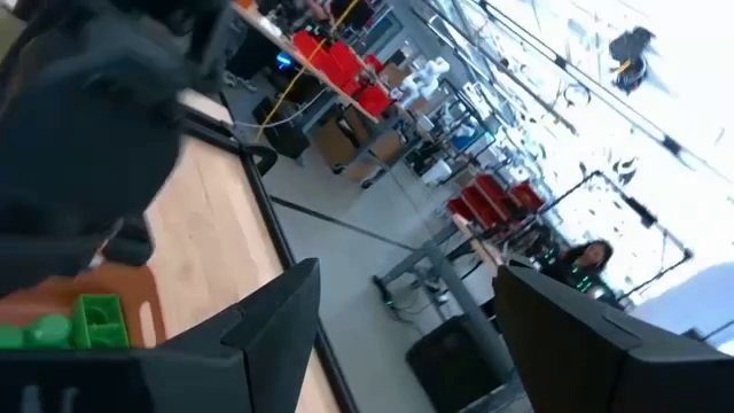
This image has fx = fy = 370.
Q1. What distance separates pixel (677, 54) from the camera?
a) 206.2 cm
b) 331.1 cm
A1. b) 331.1 cm

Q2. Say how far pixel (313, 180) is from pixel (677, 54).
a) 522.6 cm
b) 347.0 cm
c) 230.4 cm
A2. b) 347.0 cm

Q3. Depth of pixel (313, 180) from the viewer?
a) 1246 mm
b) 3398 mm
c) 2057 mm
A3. b) 3398 mm

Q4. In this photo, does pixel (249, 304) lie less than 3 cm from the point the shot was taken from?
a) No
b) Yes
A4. a) No

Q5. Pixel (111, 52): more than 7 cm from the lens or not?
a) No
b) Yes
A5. b) Yes

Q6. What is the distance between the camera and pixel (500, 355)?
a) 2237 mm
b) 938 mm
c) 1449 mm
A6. a) 2237 mm

